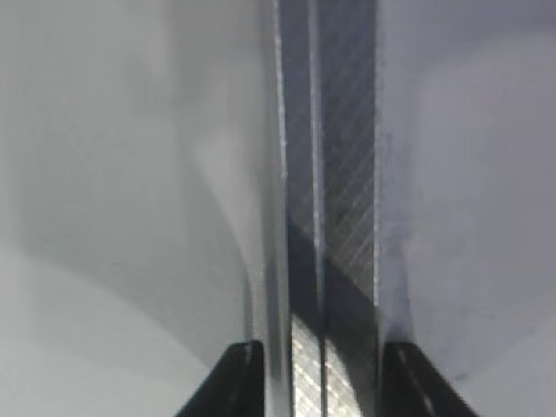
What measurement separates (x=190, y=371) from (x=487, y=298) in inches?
2.35

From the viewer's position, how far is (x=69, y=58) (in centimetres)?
10.7

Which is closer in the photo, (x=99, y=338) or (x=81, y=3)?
(x=81, y=3)

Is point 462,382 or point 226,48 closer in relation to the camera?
point 226,48

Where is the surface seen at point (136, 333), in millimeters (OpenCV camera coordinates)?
(-27, 24, 124)

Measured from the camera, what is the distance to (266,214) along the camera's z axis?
0.378ft

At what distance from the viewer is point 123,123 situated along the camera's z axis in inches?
4.36

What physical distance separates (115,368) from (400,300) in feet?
0.184

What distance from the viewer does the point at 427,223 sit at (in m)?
0.118

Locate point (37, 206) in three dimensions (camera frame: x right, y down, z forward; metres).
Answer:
(-0.041, 0.000, 0.114)

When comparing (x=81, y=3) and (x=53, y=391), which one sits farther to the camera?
(x=53, y=391)

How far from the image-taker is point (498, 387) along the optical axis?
0.132m

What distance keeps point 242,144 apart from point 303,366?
42mm

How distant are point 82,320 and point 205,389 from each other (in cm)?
3.6

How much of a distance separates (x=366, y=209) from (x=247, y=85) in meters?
0.029

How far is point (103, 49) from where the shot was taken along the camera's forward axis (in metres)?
0.107

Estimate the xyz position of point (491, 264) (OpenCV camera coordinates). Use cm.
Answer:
(4.1, 1.1, 12.3)

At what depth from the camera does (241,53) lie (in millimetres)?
108

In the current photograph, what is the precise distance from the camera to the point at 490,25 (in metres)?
0.109

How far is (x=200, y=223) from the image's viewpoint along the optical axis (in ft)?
0.388
